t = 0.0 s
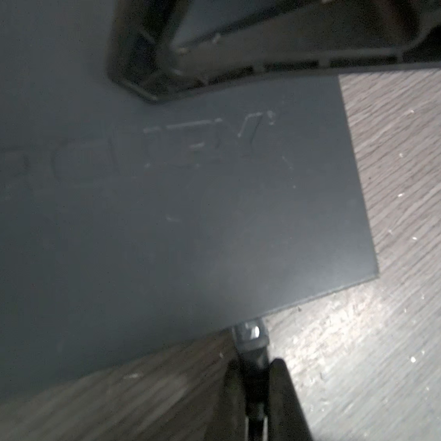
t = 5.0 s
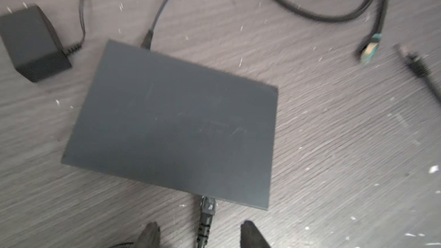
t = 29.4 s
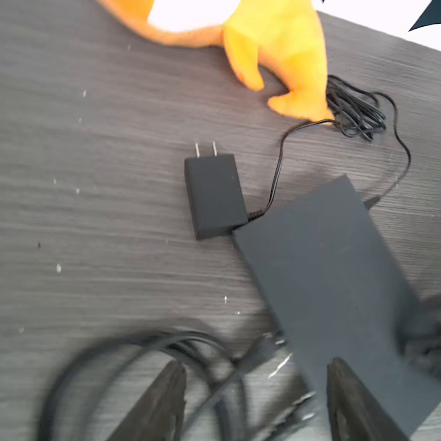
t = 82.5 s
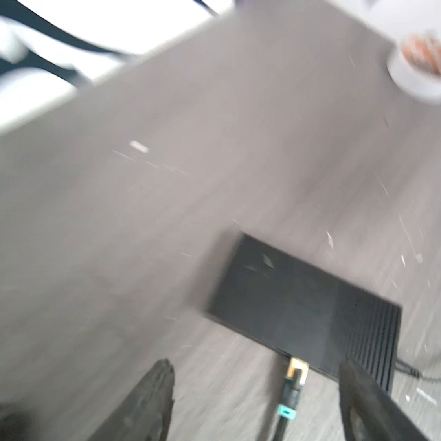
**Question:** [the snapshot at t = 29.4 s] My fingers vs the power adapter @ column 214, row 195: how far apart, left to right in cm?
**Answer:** 2.4 left

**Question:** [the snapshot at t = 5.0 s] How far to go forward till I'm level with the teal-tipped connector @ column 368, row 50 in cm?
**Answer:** 17.9

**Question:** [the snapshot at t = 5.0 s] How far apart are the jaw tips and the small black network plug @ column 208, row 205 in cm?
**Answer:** 6.0

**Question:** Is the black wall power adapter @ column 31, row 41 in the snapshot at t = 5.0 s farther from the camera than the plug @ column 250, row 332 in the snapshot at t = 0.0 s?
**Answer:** Yes

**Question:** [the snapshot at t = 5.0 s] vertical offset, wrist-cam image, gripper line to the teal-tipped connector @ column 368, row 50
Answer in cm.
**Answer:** 5.6 up

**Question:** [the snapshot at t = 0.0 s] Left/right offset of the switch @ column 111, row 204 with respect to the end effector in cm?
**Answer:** 3.9 left

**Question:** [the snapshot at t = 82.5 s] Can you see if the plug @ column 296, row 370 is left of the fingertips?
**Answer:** No

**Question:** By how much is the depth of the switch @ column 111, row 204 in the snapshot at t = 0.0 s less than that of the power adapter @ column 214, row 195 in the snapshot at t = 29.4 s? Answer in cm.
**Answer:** 10.7

